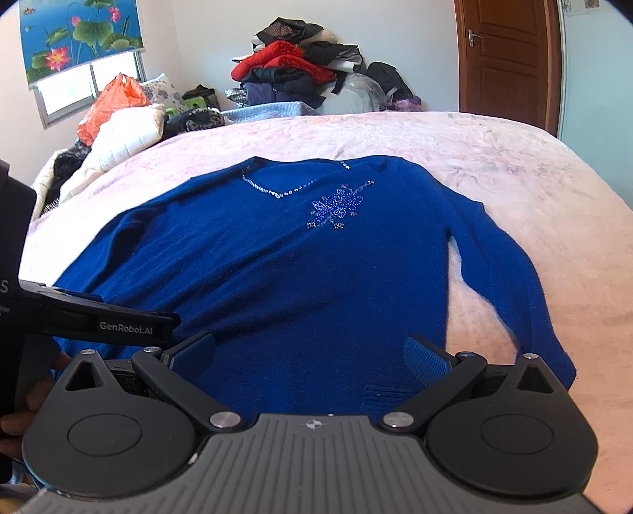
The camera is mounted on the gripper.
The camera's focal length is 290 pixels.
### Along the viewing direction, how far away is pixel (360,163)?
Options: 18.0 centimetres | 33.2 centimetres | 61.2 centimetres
33.2 centimetres

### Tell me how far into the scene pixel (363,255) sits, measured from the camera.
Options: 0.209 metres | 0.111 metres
0.209 metres

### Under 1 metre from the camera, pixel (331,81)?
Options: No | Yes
No

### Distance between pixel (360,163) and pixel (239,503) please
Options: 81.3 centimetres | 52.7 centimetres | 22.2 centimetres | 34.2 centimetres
34.2 centimetres

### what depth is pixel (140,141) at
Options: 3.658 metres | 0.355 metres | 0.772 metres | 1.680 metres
0.772 metres

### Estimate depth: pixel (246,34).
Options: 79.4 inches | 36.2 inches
79.4 inches

